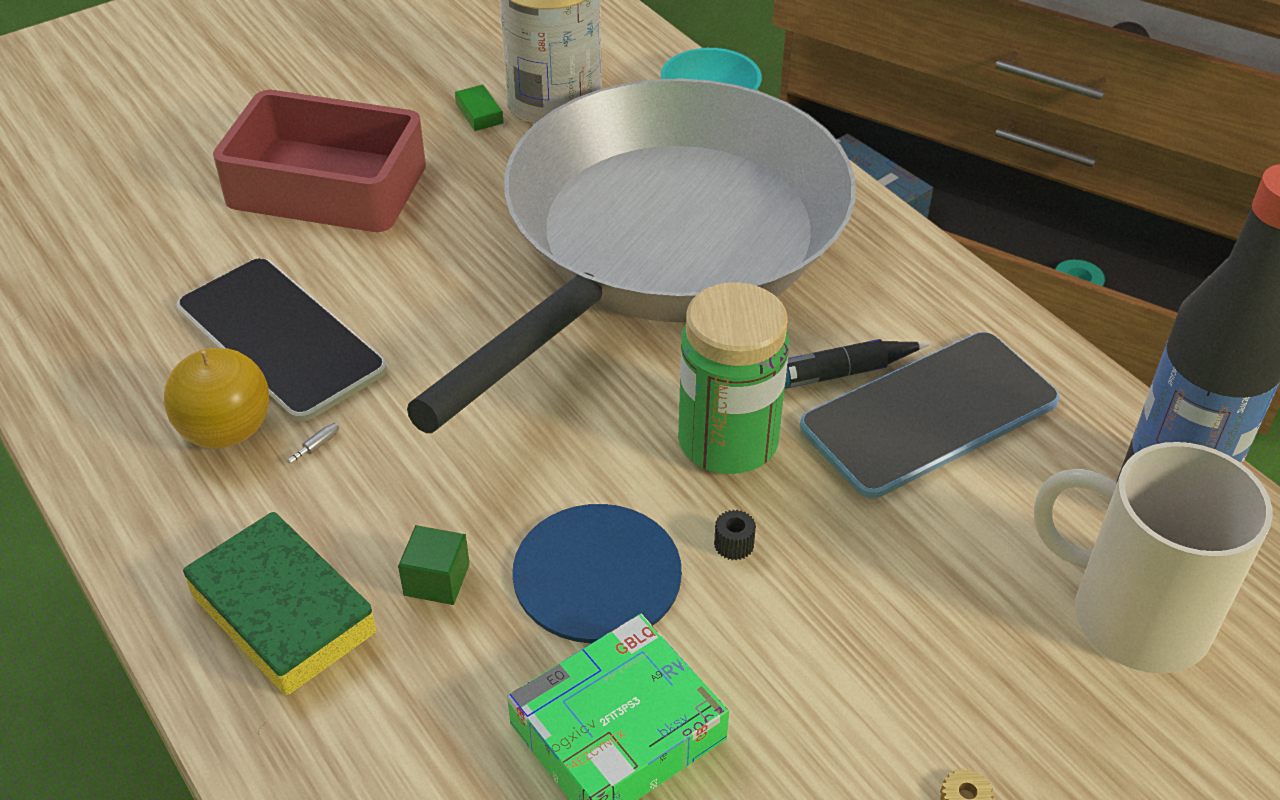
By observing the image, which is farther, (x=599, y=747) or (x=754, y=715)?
(x=754, y=715)

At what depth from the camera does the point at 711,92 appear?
42.54 inches

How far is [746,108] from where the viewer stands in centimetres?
107.5

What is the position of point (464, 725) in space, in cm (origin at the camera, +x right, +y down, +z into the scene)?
(-9.0, 16.8, 75.4)

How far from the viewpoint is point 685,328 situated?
83.3 centimetres

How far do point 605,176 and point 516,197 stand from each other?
0.312ft

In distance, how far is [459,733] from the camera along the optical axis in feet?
2.46

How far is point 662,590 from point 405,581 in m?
0.14

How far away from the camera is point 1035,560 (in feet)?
2.72

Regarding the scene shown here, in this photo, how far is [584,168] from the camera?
107.3 cm

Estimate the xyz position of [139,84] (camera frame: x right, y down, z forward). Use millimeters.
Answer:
(-395, -249, 1154)

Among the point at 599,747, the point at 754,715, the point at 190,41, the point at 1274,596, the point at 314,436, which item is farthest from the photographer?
the point at 190,41

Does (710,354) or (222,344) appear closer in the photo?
(710,354)

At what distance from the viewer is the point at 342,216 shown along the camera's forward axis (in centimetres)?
102.5

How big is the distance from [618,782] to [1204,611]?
1.009 feet

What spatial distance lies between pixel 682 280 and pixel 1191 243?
115.6cm

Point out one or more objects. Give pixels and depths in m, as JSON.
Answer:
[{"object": "plug", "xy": [316, 441], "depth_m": 0.881}, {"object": "jar", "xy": [732, 377], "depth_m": 0.808}]

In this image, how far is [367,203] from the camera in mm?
1011
